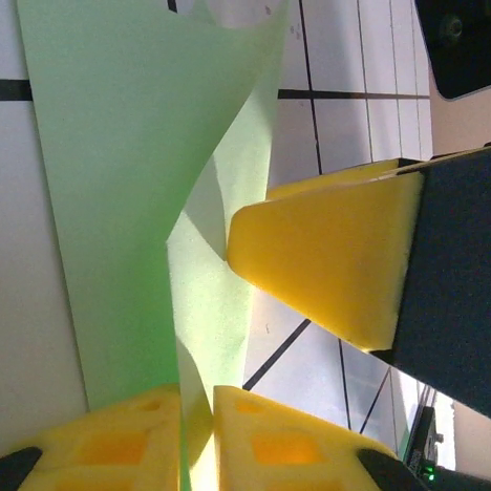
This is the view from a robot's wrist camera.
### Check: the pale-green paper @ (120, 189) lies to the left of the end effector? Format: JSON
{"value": true}

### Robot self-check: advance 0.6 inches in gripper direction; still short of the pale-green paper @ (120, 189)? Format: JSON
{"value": true}

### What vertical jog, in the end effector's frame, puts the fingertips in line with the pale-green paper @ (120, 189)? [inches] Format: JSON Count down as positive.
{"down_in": -1.6}

